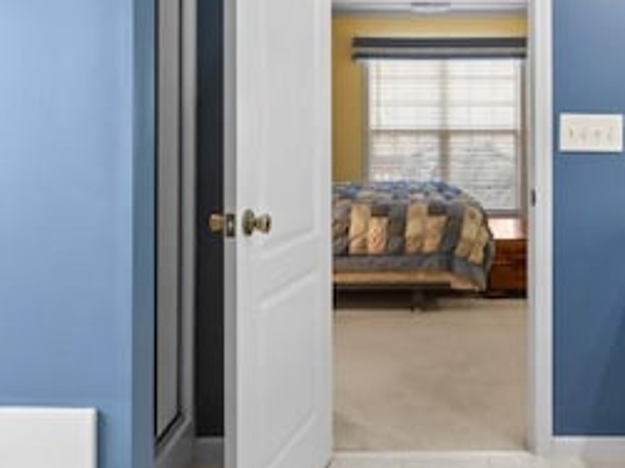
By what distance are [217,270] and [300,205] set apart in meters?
0.64

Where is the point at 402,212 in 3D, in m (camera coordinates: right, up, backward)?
(0.61, 0.15, -4.92)

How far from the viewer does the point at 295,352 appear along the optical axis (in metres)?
2.35

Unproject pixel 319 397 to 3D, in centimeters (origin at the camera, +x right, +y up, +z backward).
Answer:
(4, -53, -261)

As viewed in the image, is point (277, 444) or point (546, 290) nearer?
point (277, 444)

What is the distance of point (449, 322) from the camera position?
15.7 feet

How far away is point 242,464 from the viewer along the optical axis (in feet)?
6.69

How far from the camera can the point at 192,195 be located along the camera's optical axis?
2.79 m

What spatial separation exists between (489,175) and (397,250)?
3.09m

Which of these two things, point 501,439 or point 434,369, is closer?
point 501,439

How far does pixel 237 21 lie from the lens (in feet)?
6.23

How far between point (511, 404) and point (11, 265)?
2426 mm

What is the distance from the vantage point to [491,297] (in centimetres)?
534

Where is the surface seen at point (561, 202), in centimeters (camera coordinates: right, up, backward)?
(91, 12, -266)

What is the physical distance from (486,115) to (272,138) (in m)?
5.85

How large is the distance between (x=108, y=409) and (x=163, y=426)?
124 centimetres

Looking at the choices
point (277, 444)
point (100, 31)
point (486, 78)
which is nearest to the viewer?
point (100, 31)

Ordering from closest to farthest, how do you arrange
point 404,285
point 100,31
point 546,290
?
point 100,31, point 546,290, point 404,285

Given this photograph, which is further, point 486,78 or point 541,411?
point 486,78

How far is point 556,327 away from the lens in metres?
2.72

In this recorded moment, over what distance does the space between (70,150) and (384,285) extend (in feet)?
12.4

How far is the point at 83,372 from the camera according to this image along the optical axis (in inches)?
57.5

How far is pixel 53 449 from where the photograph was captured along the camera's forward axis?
57.4 inches
